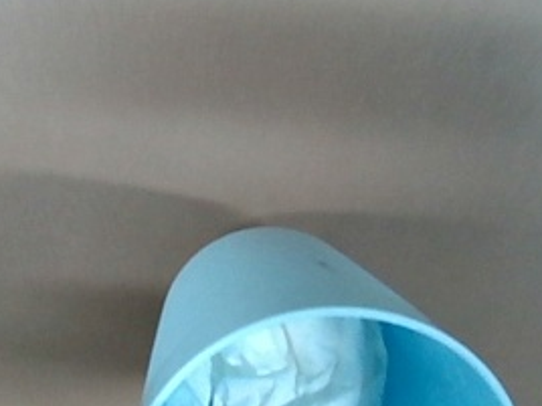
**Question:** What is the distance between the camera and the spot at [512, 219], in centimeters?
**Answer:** 25.3 cm

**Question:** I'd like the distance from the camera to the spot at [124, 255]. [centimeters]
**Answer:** 23.9 cm

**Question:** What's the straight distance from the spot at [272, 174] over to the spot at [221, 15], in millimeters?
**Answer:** 50 mm

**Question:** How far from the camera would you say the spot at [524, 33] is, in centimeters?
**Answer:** 23.7 cm

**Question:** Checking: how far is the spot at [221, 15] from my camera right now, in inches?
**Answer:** 8.8 in

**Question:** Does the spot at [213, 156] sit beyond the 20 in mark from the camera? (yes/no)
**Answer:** no

